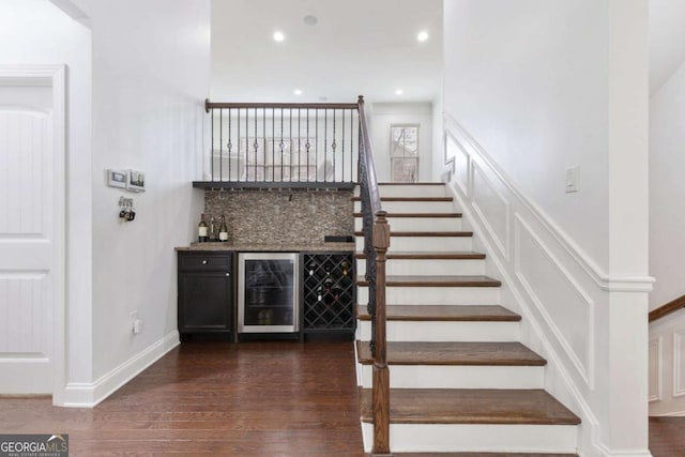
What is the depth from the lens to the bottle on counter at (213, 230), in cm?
415.2
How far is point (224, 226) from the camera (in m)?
4.080
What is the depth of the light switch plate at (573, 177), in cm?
192.3
